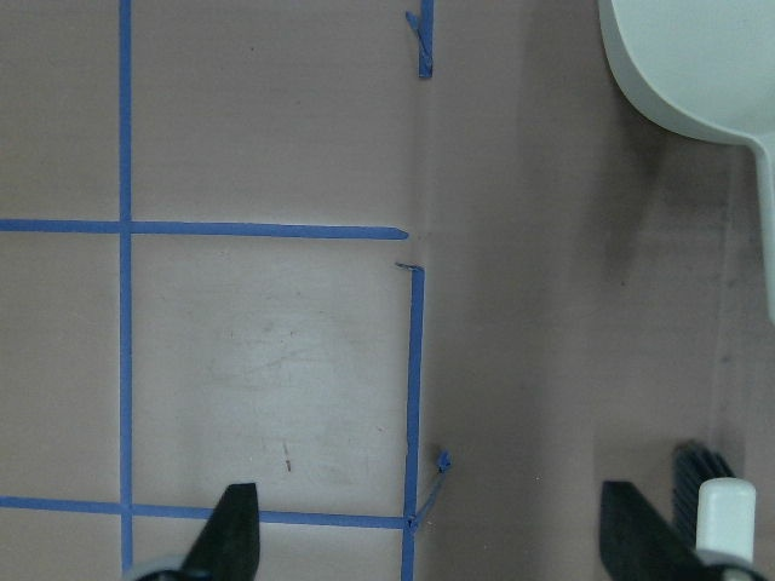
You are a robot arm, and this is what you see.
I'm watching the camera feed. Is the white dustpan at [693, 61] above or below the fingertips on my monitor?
The white dustpan at [693, 61] appears above the fingertips in the 2D image.
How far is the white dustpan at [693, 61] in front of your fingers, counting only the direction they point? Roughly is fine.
Approximately 12 inches.
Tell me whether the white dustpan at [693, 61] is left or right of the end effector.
Right, no doubt.
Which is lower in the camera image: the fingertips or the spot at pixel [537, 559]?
In the camera image, the spot at pixel [537, 559] appears lower than the fingertips.
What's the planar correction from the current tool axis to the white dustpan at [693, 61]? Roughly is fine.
The gripper should go 9 inches right and 8 inches up.
